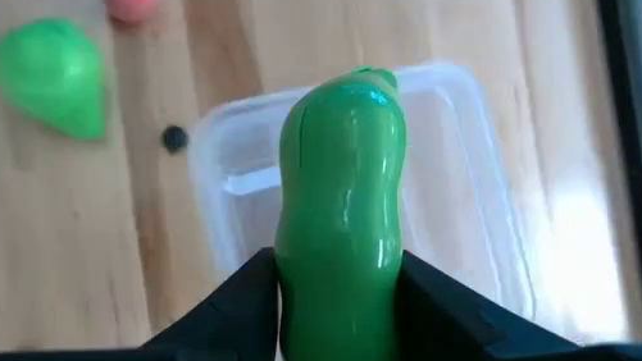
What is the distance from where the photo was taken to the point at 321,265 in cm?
8.8

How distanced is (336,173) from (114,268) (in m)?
0.191

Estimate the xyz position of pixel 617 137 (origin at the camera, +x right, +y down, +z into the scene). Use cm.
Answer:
(26.7, -3.8, 39.1)

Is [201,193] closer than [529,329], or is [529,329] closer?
[529,329]

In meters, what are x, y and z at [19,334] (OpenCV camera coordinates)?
(-0.159, 0.082, 0.207)

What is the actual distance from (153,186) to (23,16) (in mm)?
116

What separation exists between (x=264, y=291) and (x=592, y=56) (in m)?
0.420

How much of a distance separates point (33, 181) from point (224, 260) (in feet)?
0.374

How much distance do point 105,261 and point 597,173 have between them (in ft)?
1.310

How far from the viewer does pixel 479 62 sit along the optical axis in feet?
1.116

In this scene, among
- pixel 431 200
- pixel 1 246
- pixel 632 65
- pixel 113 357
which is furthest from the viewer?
pixel 632 65

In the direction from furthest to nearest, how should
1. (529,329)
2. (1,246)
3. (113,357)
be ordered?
(1,246) > (529,329) > (113,357)

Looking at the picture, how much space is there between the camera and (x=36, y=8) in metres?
0.224

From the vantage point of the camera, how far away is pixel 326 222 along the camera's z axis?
89 millimetres

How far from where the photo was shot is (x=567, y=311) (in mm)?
353

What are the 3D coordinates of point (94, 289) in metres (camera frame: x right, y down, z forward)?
(-0.127, 0.061, 0.222)

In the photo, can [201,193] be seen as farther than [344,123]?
Yes

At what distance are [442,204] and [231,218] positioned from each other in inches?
6.21

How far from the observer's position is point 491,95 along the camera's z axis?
0.342m

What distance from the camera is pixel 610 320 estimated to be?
37.3 centimetres

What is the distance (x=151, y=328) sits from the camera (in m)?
0.232

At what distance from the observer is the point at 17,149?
0.705 feet
